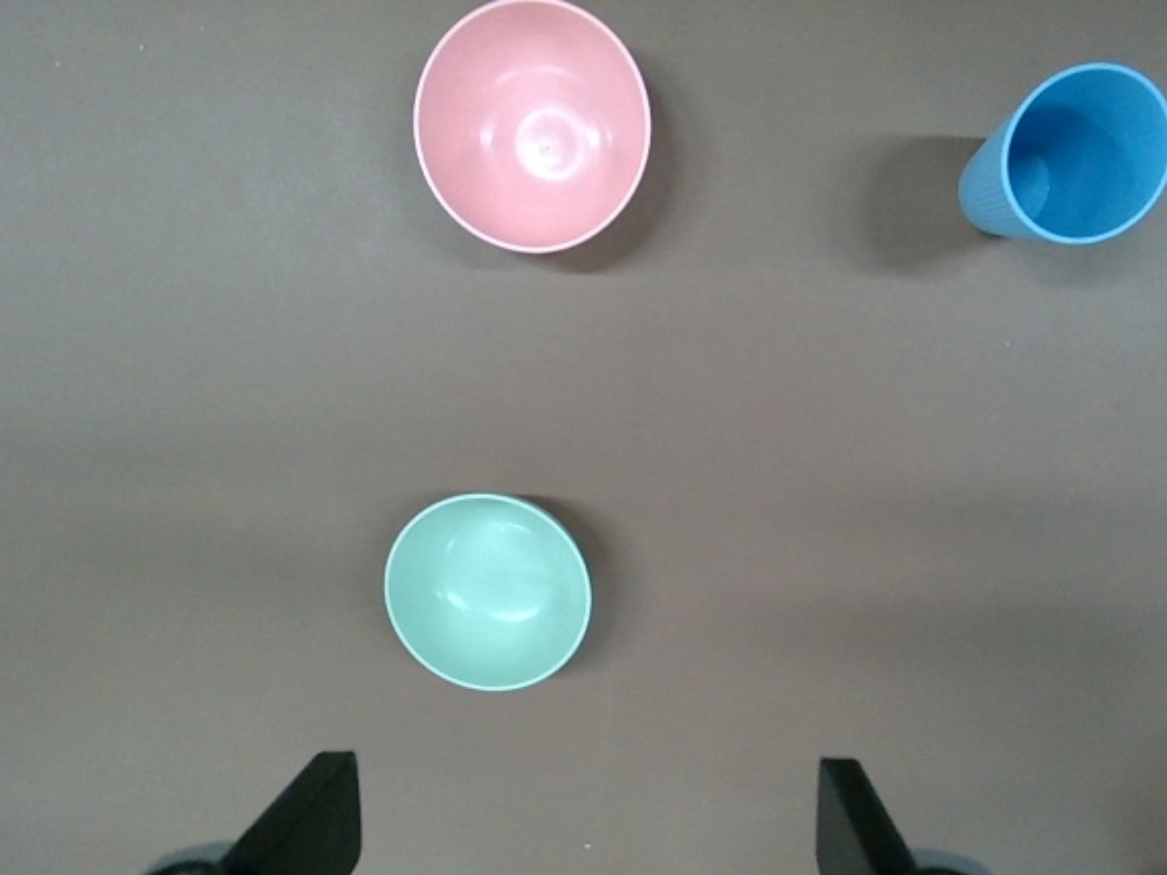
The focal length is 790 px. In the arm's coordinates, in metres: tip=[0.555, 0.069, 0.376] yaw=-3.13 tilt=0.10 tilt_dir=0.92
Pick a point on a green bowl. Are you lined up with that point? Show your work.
Green bowl: at (487, 578)
Going straight down, the gripper lands at: (661, 467)
Offset right in the picture: about -0.124 m
Offset up in the picture: about -0.080 m
Picture right, in the arm's axes = (cos(yaw), sin(yaw)) = (cos(-3.13), sin(-3.13)) = (-1.000, -0.012)
Picture up, in the arm's axes = (-sin(yaw), cos(yaw)) = (0.012, -1.000)
Move = offset right * picture right + offset up * picture up = -0.124 * (-1.000, -0.012) + (-0.080) * (0.012, -1.000) = (0.123, 0.081) m
Target = tip + move = (0.555, 0.069) + (0.123, 0.081) = (0.678, 0.150) m
Length of the move = sqrt(0.123^2 + 0.081^2) = 0.147 m
Lined up (within 0.02 m)? 0.147 >= 0.02, so no
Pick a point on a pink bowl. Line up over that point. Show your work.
Pink bowl: at (531, 116)
Going straight down, the gripper lands at: (661, 467)
Offset right in the picture: about -0.076 m
Offset up in the picture: about 0.222 m
Picture right, in the arm's axes = (cos(yaw), sin(yaw)) = (cos(-3.13), sin(-3.13)) = (-1.000, -0.012)
Picture up, in the arm's axes = (-sin(yaw), cos(yaw)) = (0.012, -1.000)
Move = offset right * picture right + offset up * picture up = -0.076 * (-1.000, -0.012) + 0.222 * (0.012, -1.000) = (0.079, -0.221) m
Target = tip + move = (0.555, 0.069) + (0.079, -0.221) = (0.634, -0.152) m
Length of the move = sqrt(0.079^2 + (-0.221)^2) = 0.235 m
Lined up already (within 0.02 m)? 0.235 >= 0.02, so no
